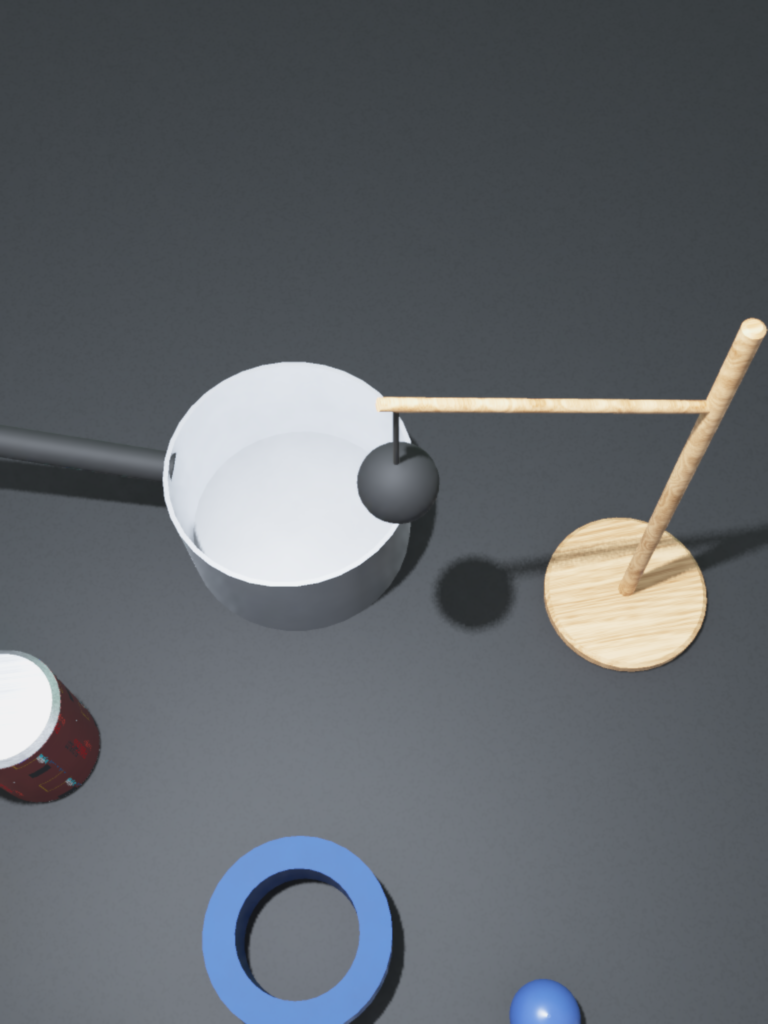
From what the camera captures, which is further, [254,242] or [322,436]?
[254,242]

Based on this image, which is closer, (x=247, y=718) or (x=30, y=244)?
(x=247, y=718)

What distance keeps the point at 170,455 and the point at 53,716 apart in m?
0.192

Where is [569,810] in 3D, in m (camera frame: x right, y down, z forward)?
(0.125, 0.201, 0.774)

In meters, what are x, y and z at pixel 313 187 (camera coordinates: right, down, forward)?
(-0.061, -0.282, 1.001)

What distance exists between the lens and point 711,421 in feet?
1.945

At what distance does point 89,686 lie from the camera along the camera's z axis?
0.814 m

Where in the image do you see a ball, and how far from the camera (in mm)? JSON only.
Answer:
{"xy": [398, 483], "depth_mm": 573}

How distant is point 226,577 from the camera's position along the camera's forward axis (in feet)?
2.478

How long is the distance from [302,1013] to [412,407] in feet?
1.252

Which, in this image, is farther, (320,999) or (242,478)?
(242,478)

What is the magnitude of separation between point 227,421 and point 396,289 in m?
0.204

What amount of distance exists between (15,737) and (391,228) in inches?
20.79

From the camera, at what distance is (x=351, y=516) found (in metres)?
0.863

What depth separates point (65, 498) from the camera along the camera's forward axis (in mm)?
877

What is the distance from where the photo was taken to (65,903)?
0.753 m

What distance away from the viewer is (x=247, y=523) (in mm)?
862

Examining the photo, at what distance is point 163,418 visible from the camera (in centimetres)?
90.5

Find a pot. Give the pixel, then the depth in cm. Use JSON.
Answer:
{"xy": [264, 491], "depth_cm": 87.3}
